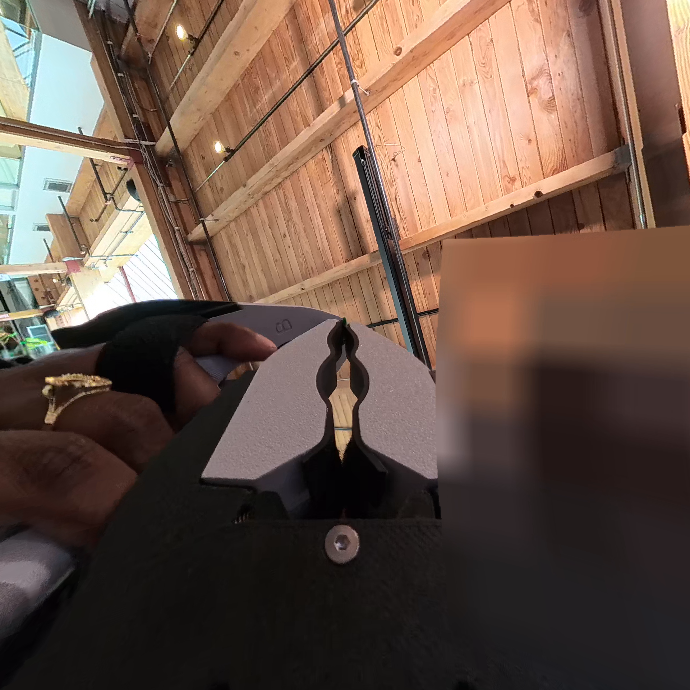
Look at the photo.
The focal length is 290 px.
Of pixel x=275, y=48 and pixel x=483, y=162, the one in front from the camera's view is pixel x=483, y=162.
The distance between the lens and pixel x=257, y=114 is 10.5 feet.
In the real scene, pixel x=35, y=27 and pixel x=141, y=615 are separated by 20.7 feet, point to point.
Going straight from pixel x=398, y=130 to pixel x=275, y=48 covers 5.5 feet.
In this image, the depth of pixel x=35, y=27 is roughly 11.3 feet.
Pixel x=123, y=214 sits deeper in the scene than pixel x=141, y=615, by 15.4 feet.
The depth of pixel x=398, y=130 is 8.0 feet.
